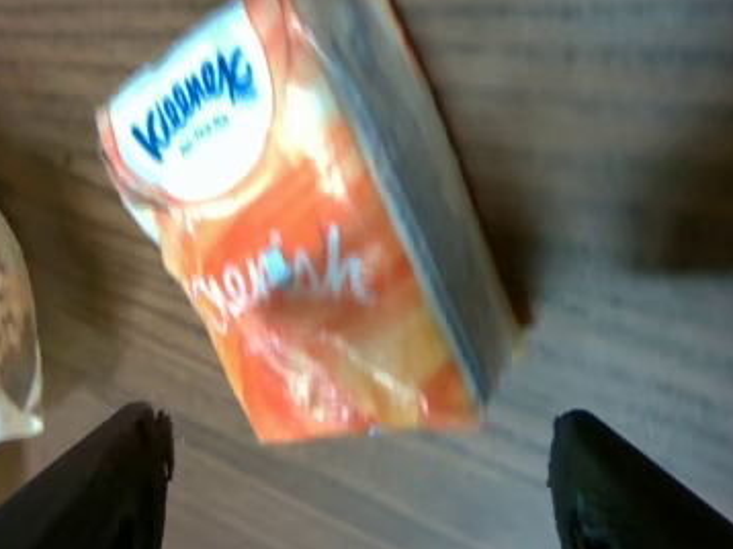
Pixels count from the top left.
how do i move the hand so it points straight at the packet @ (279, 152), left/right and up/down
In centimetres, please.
1.4 centimetres left / 3.6 centimetres up

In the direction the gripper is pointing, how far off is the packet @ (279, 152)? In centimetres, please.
~2.3 centimetres

